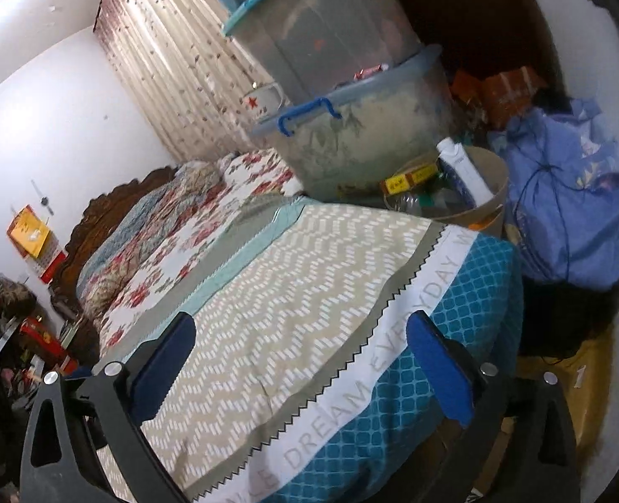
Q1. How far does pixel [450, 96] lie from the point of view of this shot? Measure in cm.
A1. Approximately 64.1 cm

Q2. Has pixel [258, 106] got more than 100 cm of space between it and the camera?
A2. No

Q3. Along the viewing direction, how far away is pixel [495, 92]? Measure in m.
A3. Approximately 0.679 m

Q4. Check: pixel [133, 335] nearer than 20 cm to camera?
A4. No

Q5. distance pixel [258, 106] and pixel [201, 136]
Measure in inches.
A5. Approximately 59.9 in

